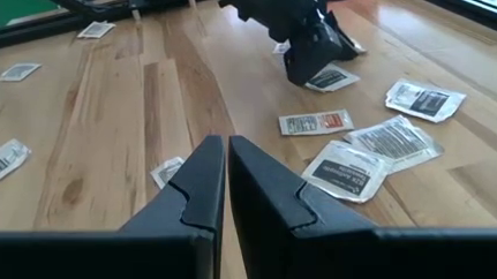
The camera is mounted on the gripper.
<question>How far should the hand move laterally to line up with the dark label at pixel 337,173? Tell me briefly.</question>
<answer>About 9.7cm right.</answer>
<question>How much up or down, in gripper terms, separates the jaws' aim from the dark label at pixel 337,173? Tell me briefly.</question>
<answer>Offset is 10.6cm down.</answer>
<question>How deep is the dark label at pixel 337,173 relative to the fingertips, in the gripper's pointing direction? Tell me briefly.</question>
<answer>Still 14.7cm.</answer>
